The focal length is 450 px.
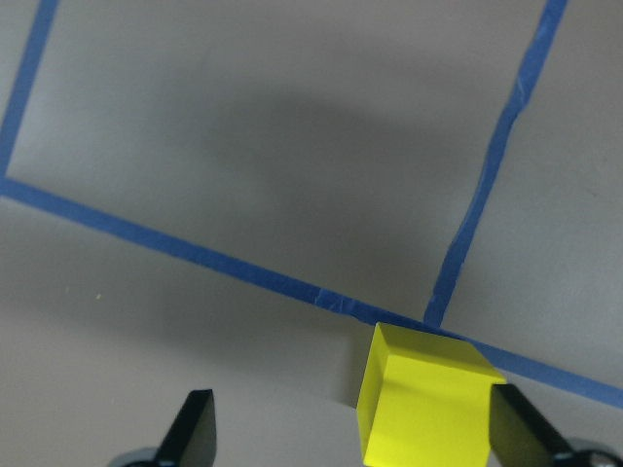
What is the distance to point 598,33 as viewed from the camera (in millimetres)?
224

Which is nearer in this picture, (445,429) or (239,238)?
(445,429)

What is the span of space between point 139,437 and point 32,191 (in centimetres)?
14.3

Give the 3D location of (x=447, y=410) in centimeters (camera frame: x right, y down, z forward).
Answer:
(5.5, 7.5, 18.9)

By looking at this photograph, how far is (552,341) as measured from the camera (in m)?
0.235

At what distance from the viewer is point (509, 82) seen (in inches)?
8.93

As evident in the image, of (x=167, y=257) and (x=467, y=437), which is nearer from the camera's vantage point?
(x=467, y=437)

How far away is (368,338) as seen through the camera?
0.780 feet

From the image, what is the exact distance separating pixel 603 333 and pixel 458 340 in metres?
0.076

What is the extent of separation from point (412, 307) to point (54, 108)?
213mm

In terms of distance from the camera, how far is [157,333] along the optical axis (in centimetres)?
23.9

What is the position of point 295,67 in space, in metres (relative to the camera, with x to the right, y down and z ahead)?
(-0.010, -0.084, 0.229)

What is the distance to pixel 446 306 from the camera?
23.6cm

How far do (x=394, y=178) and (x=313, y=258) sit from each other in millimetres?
59

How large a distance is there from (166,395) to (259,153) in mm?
139

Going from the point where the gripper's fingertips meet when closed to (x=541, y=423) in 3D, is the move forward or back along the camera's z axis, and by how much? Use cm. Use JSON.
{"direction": "back", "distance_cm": 4.2}

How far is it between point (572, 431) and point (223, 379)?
0.188 metres

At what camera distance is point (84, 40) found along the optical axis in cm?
22.9

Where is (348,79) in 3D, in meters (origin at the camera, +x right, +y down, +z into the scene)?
(0.016, -0.078, 0.229)

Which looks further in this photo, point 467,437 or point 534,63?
point 534,63

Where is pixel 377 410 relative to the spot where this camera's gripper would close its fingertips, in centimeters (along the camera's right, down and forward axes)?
(1.4, 1.6, 2.9)

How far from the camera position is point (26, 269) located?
23.8cm

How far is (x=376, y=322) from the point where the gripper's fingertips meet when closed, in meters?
0.080

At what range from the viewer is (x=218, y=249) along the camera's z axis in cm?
23.6

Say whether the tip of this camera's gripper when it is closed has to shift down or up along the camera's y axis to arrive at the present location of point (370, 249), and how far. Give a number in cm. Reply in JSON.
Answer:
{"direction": "up", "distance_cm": 5.0}
